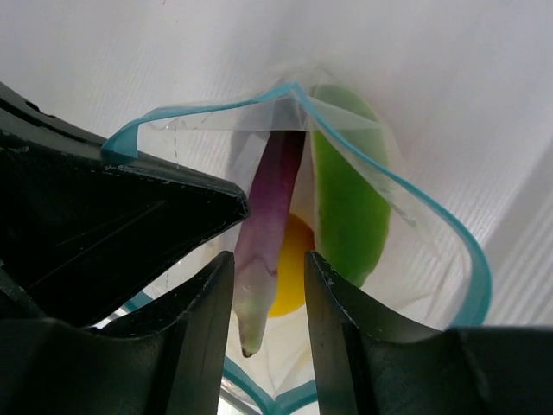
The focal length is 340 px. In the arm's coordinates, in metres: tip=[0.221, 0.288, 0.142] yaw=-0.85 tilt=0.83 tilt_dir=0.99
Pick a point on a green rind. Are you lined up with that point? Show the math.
Green rind: pixel (346, 199)
Going straight down, the gripper lands at: (314, 224)
Gap right in the image ≈ 0.027 m
Gap up in the image ≈ 0.022 m
Image right, in the arm's axes = (cos(yaw), sin(yaw)) = (cos(-0.85), sin(-0.85)) = (0.660, -0.751)
Image up, in the arm's axes = (-sin(yaw), cos(yaw)) = (0.751, 0.660)
Move = gap right · image right + gap up · image up = 0.027 · (0.660, -0.751) + 0.022 · (0.751, 0.660) = (0.034, -0.006) m
Target = tip + move = (0.221, 0.288) + (0.034, -0.006) = (0.255, 0.282) m
Length of the move = √(0.034² + (-0.006)²) = 0.035 m
Lined up (within 0.02 m)? 0.035 ≥ 0.02, so no
